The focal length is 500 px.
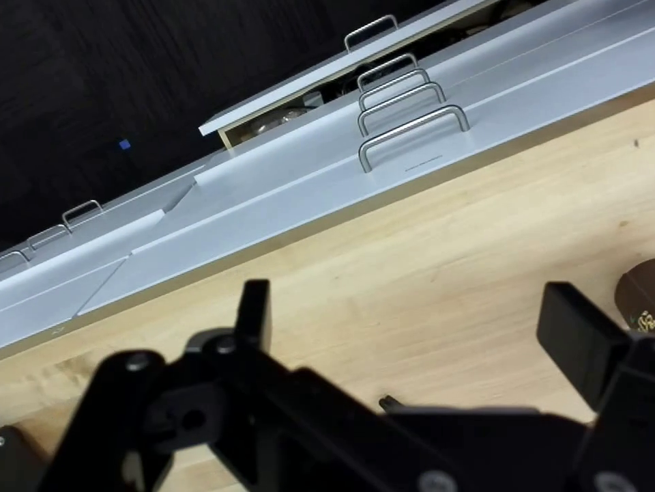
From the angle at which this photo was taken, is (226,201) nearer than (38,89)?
Yes

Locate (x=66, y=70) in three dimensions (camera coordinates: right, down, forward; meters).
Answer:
(-0.631, -0.425, 1.196)

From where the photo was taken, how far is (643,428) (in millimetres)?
84

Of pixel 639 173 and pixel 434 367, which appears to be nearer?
pixel 639 173

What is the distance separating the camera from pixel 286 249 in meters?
0.417

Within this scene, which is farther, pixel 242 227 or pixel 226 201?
pixel 226 201

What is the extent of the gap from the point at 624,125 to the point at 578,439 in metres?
0.342

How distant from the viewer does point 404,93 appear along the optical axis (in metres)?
0.609

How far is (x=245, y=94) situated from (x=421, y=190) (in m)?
0.912

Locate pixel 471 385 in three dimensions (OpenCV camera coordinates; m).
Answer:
(0.134, 0.130, 0.469)

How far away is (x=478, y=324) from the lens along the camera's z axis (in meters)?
0.439

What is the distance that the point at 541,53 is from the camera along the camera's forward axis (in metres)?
0.610

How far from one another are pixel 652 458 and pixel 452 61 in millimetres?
798

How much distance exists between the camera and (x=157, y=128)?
1.249 m

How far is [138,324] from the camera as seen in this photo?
45.8cm

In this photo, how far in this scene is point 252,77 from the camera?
1.185 m

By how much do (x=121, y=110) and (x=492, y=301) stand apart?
1105mm

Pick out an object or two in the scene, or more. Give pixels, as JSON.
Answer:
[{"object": "pen", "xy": [389, 403]}]
